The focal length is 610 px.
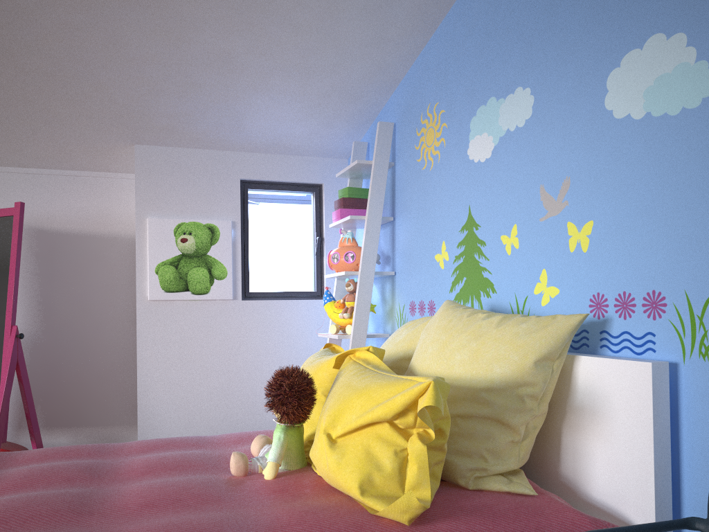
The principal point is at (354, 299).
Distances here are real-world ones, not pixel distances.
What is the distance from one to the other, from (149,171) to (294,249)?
0.91 meters

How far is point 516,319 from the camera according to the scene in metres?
1.71

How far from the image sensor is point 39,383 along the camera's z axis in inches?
136

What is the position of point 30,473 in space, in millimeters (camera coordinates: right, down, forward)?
(-954, 510, 1802)

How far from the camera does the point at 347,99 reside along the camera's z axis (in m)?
3.05

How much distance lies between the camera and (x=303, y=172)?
11.8 ft

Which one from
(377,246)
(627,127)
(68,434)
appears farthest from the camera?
(68,434)

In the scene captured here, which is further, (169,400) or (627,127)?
(169,400)

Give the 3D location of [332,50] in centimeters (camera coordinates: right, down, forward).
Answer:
(-9, -108, 267)

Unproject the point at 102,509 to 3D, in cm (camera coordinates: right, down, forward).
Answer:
(-62, 51, 150)

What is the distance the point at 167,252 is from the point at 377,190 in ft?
3.96

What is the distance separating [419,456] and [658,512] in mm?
560

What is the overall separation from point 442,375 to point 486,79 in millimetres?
1148

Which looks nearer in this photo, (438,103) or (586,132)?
(586,132)

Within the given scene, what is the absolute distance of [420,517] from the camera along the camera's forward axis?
4.67ft

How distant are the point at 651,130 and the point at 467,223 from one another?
0.91 metres

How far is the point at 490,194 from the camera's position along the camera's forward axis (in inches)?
86.9

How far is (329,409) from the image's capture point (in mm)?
1656

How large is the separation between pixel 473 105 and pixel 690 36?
968mm

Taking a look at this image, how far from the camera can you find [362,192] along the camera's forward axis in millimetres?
3169

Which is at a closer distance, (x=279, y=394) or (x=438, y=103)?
(x=279, y=394)

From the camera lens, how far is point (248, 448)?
2097 mm

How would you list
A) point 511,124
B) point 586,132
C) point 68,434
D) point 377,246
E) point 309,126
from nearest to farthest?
1. point 586,132
2. point 511,124
3. point 377,246
4. point 309,126
5. point 68,434
